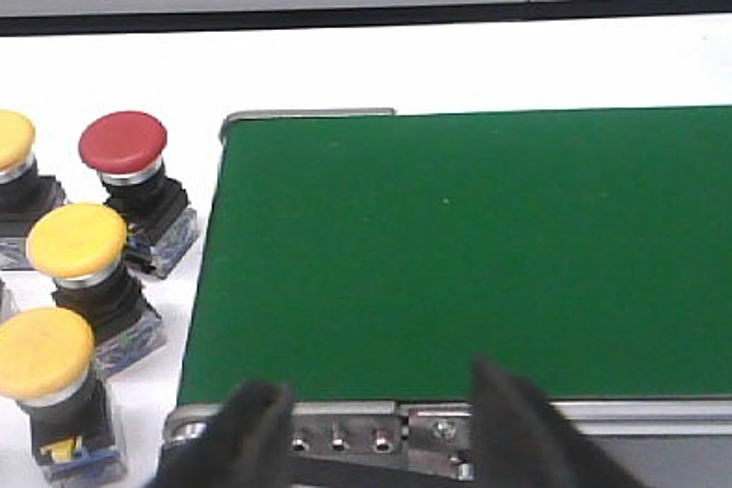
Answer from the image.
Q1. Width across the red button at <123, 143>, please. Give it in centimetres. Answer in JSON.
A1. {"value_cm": 3.7}

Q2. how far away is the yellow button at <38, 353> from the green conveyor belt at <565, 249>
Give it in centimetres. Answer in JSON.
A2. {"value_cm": 19.8}

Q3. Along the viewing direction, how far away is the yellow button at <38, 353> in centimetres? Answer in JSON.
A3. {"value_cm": 32.2}

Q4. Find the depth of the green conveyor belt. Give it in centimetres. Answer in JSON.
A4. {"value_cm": 35.3}

